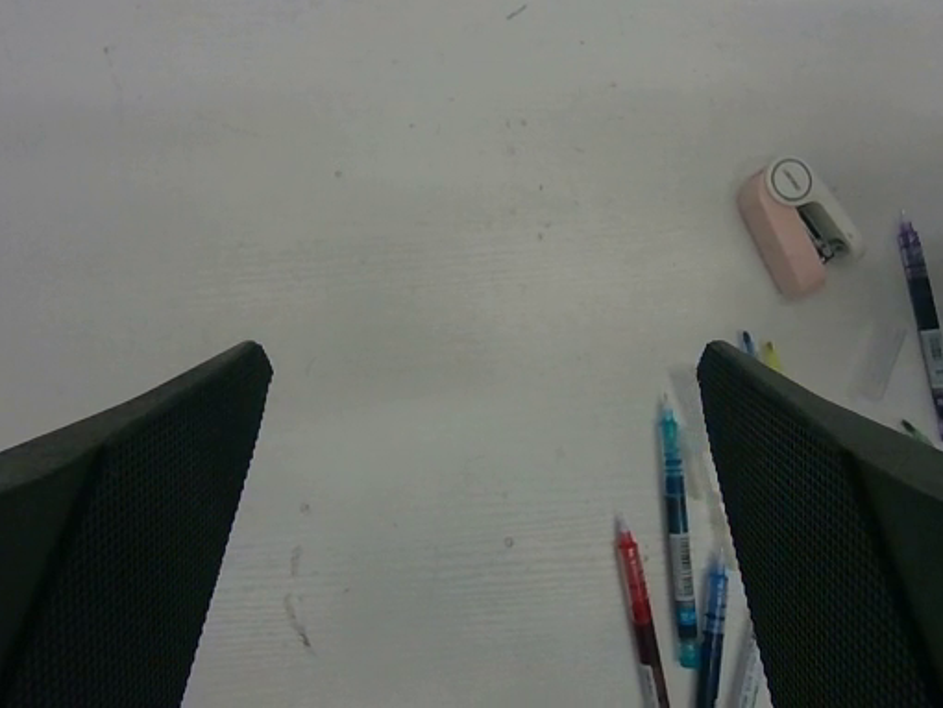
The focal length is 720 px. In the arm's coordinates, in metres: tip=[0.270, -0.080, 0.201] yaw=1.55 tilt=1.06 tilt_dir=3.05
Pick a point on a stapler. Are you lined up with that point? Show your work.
Stapler: at (801, 228)
Spot straight below the gripper: (438, 411)
Error right in the picture ≈ 0.172 m
Error up in the picture ≈ 0.086 m
Picture right, in the arm's axes = (cos(yaw), sin(yaw)) = (cos(1.55), sin(1.55)) = (0.021, 1.000)
Picture up, in the arm's axes = (-sin(yaw), cos(yaw)) = (-1.000, 0.021)
Move = error right * picture right + error up * picture up = 0.172 * (0.021, 1.000) + 0.086 * (-1.000, 0.021) = (-0.082, 0.174) m
New position = tip + move = (0.270, -0.080) + (-0.082, 0.174) = (0.188, 0.094) m
Distance to move = sqrt((-0.082)^2 + 0.174^2) = 0.192 m
Lined up (within 0.02 m)? 0.192 >= 0.02, so no
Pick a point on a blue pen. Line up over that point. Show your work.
Blue pen: at (673, 468)
Spot straight below the gripper: (438, 411)
Error right in the picture ≈ 0.112 m
Error up in the picture ≈ -0.027 m
Picture right, in the arm's axes = (cos(yaw), sin(yaw)) = (cos(1.55), sin(1.55)) = (0.021, 1.000)
Picture up, in the arm's axes = (-sin(yaw), cos(yaw)) = (-1.000, 0.021)
Move = error right * picture right + error up * picture up = 0.112 * (0.021, 1.000) + (-0.027) * (-1.000, 0.021) = (0.029, 0.111) m
New position = tip + move = (0.270, -0.080) + (0.029, 0.111) = (0.299, 0.031) m
Distance to move = sqrt(0.029^2 + 0.111^2) = 0.115 m
Already lined up (within 0.02 m)? 0.115 >= 0.02, so no
